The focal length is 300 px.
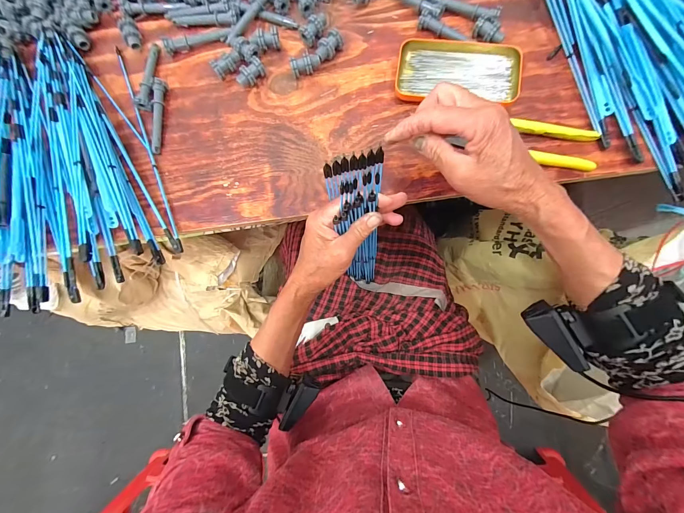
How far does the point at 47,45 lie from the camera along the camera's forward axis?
39.5 cm

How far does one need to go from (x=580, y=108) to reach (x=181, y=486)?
57.7cm

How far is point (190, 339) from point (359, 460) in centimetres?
109.3

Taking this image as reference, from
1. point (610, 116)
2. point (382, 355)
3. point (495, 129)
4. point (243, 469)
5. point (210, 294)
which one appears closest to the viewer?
point (495, 129)

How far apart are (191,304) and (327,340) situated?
0.521m

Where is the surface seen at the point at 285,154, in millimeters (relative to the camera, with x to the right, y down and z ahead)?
(-72, -131, 385)

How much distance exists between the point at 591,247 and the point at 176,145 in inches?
18.71

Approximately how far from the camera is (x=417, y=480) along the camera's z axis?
0.241 m

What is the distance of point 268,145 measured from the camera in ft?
1.271

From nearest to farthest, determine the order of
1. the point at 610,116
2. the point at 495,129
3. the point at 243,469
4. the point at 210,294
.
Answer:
the point at 495,129 → the point at 243,469 → the point at 610,116 → the point at 210,294

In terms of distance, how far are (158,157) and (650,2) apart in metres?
0.615

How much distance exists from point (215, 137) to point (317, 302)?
1.033ft

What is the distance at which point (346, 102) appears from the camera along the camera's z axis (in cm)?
38.9

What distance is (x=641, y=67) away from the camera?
34.5 centimetres

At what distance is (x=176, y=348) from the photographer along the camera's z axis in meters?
1.173

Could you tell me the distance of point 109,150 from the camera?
0.389 metres

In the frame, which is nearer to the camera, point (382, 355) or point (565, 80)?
point (565, 80)

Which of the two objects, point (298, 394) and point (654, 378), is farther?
point (298, 394)

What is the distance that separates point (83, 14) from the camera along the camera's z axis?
0.424 m

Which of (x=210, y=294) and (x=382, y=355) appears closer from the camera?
(x=382, y=355)

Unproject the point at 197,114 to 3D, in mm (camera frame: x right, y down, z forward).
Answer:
(-194, -191, 405)

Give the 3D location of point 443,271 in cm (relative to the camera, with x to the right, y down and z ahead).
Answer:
(19.4, 2.9, 57.8)

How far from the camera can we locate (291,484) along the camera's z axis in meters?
0.264
